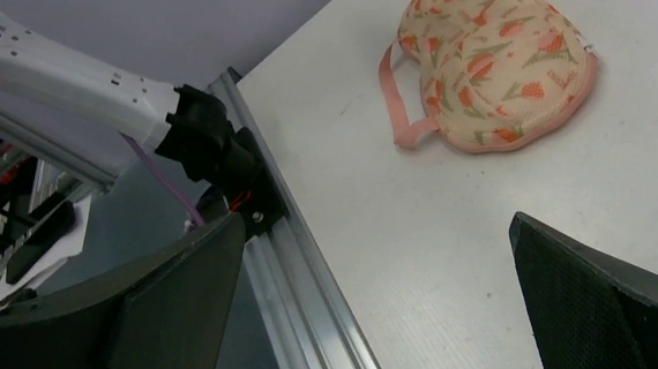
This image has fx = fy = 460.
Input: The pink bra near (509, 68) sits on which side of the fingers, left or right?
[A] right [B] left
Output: [A] right
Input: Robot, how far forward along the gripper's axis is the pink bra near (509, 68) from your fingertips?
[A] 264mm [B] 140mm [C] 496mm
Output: [A] 264mm
